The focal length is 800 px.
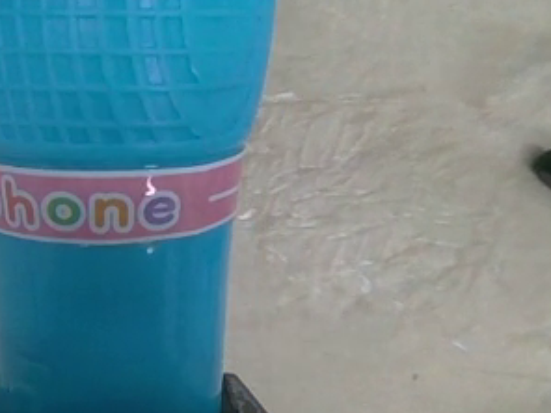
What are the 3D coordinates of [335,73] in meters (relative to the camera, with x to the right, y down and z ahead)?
(0.014, -0.032, 0.202)

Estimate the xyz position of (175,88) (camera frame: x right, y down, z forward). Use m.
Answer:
(-0.012, -0.013, 0.091)

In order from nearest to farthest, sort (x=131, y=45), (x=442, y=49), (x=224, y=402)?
(x=131, y=45) → (x=224, y=402) → (x=442, y=49)

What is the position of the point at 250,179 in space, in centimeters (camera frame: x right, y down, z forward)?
(-0.7, -0.7, 20.2)

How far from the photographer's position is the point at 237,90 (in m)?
0.10

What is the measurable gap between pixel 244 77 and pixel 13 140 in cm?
2.9

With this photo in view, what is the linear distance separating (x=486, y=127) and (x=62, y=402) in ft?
0.51

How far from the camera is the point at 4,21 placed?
0.278ft

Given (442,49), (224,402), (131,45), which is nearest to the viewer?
(131,45)

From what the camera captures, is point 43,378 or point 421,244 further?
point 421,244

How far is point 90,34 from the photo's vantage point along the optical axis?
0.279ft

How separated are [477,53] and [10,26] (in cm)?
15.3

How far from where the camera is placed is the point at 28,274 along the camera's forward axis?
96mm

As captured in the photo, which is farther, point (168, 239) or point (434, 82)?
point (434, 82)

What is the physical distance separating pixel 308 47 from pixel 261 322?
72mm

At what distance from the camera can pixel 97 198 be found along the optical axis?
3.63 inches

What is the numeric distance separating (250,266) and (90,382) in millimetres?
111

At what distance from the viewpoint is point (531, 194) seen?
232 mm

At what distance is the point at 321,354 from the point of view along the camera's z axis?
0.731ft

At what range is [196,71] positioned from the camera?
3.61 inches

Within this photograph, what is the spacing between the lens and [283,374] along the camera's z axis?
0.22 meters

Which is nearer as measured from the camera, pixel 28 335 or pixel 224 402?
pixel 28 335
